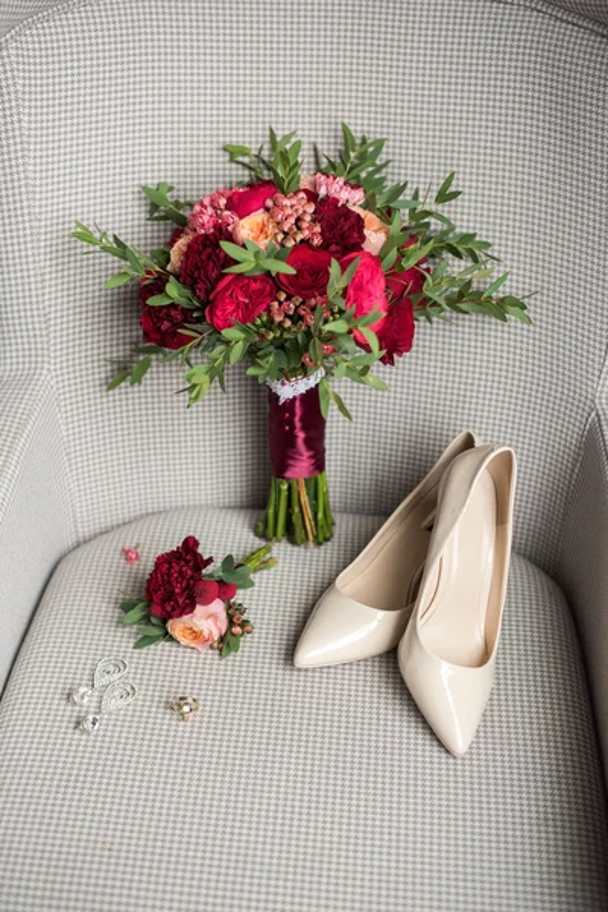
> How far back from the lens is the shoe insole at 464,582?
Approximately 1118 millimetres.
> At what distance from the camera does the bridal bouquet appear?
Approximately 989 millimetres.
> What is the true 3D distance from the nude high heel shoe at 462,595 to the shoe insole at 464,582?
Approximately 12 millimetres.
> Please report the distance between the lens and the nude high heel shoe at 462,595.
Approximately 1110 millimetres.
